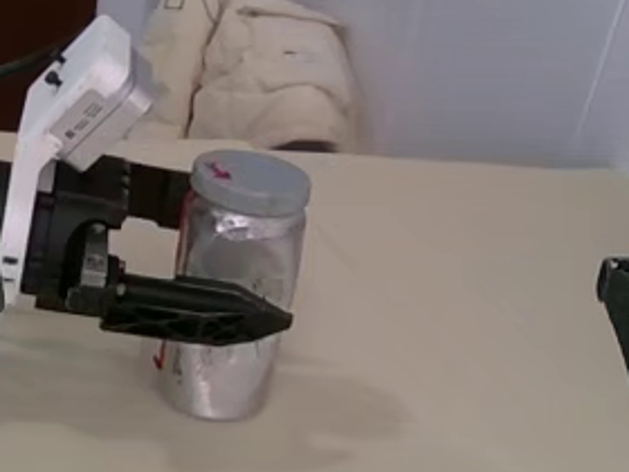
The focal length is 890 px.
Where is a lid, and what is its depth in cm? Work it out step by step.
Location: (257, 185)
Endpoints: (192, 183), (311, 183)
Apparent size = 311 - 192 = 119 px
Actual size ≈ 5.0 cm
Distance from the camera = focal length · actual size / apparent size = 890 · 5.0 / 119 = 37.4 cm
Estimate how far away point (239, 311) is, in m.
0.344
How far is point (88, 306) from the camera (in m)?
0.325
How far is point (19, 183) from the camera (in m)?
0.313
